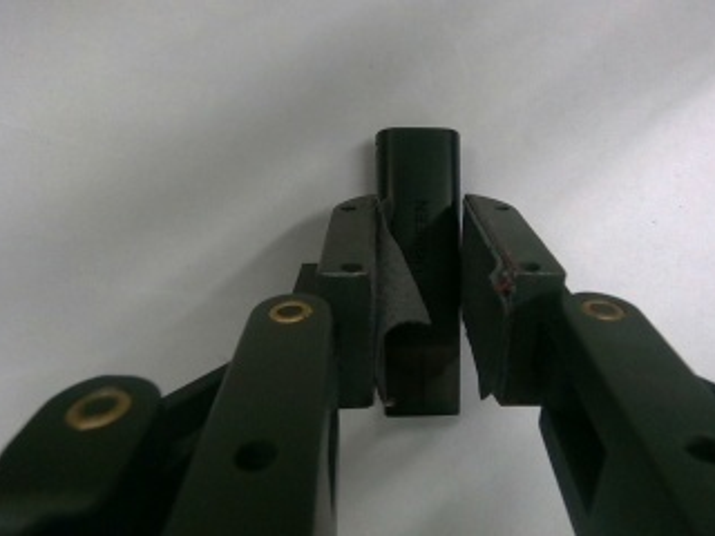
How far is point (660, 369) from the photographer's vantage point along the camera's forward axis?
6.0cm

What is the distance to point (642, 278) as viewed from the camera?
110 millimetres

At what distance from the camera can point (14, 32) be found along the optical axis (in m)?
0.118

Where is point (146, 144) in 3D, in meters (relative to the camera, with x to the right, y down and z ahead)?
(-0.048, -0.028, 0.115)

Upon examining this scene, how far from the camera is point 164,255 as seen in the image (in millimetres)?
112

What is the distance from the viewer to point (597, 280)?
0.110m

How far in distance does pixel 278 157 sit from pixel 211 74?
25mm

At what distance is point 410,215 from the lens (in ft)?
0.323

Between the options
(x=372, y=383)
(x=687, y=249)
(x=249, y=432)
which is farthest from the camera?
(x=687, y=249)

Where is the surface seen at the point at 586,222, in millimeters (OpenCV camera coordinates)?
(54, -11, 111)

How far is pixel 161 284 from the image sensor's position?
111mm

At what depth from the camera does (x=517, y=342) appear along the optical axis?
0.078m

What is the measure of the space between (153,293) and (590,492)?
3.70 inches

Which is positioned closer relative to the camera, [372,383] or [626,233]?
[372,383]

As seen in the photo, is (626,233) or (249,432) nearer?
(249,432)

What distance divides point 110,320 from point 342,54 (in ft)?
0.265

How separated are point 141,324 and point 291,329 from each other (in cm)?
5.4

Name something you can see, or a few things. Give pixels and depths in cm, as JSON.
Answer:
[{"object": "small black rectangular block", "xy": [421, 182], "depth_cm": 9.9}]
